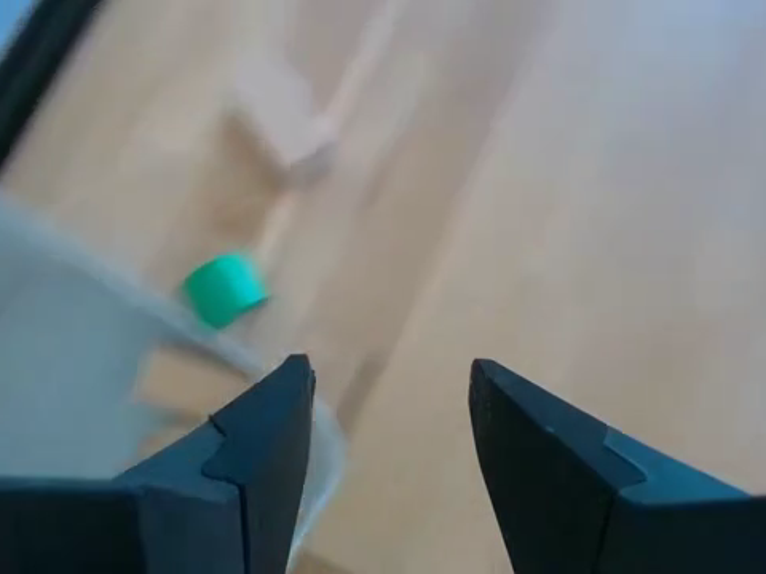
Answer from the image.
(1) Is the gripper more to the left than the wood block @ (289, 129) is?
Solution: No.
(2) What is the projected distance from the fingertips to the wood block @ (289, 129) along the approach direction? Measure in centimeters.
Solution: Roughly 18.8 cm.
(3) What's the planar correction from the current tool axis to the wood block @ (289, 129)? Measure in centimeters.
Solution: Left by 4.1 cm, up by 4.3 cm.
